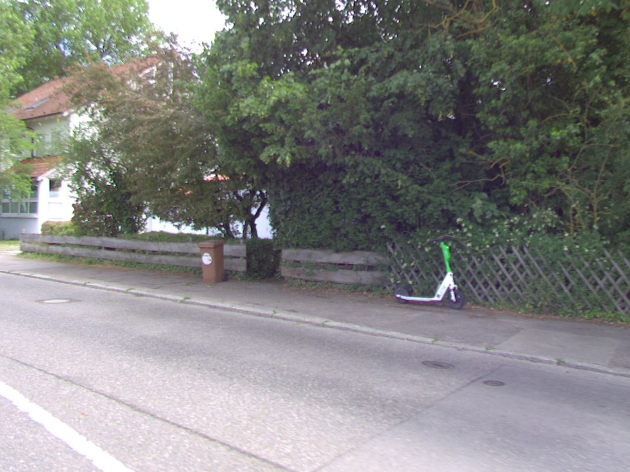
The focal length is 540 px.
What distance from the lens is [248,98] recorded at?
9.79 meters

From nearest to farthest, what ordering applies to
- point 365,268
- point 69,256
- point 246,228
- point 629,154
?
1. point 629,154
2. point 365,268
3. point 246,228
4. point 69,256

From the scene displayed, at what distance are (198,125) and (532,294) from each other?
6.96m

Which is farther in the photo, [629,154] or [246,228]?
[246,228]

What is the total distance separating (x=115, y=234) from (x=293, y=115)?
400 inches

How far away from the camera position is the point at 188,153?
39.2ft

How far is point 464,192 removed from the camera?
31.7 ft

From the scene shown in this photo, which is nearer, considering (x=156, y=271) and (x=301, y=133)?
(x=301, y=133)

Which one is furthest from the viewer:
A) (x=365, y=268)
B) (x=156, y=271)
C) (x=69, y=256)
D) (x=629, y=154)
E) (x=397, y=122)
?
(x=69, y=256)

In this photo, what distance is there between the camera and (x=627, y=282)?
7425mm

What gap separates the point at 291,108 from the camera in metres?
8.79

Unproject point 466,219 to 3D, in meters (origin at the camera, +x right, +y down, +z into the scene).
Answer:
(2.55, -0.26, 8.94)

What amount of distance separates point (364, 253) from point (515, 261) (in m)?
3.01

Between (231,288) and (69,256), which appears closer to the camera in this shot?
(231,288)

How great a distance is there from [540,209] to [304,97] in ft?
15.1

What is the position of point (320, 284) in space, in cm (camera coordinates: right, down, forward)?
(12, 95, 1121)

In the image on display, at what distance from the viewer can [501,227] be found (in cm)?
881

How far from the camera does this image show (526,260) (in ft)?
27.4

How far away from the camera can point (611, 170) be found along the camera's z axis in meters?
8.54

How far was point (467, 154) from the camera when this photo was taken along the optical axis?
9917 mm

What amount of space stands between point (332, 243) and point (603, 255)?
494 cm

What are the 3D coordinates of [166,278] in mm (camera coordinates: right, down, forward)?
(-3621, 982, 13701)

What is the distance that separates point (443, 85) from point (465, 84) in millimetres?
821
